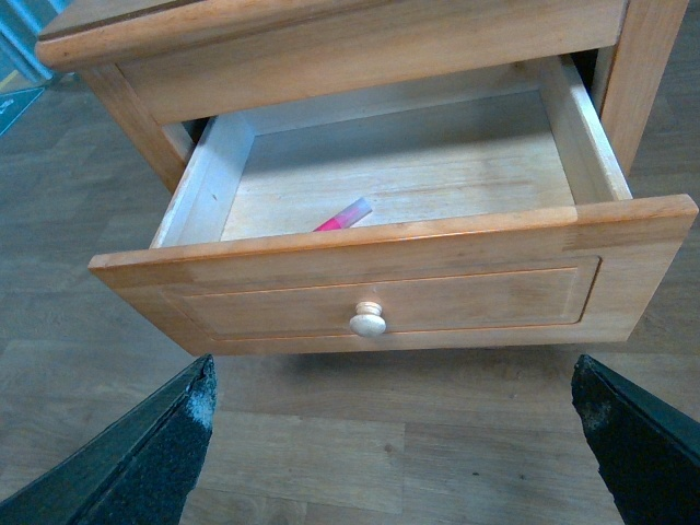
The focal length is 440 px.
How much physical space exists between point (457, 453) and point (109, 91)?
54.6 cm

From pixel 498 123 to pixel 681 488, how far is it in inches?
16.84

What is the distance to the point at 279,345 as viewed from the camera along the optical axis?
0.372 meters

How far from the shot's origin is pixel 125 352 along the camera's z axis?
79.2 centimetres

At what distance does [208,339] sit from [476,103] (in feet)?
1.204

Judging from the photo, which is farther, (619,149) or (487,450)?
(487,450)

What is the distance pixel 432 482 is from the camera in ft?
1.763

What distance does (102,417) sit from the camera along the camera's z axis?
723 millimetres

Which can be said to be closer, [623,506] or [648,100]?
[623,506]

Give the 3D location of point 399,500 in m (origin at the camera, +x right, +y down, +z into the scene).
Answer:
(0.060, 0.288, 0.536)

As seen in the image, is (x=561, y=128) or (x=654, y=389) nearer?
(x=561, y=128)

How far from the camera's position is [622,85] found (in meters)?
0.328

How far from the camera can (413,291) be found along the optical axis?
0.287 metres

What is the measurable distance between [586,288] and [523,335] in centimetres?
6.7

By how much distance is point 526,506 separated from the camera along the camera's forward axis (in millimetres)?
498

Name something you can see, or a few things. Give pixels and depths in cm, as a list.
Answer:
- shared drawer (492, 296): 28.4 cm

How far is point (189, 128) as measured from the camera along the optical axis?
428mm

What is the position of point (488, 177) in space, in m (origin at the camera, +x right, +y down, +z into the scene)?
(0.128, -0.084, 0.403)
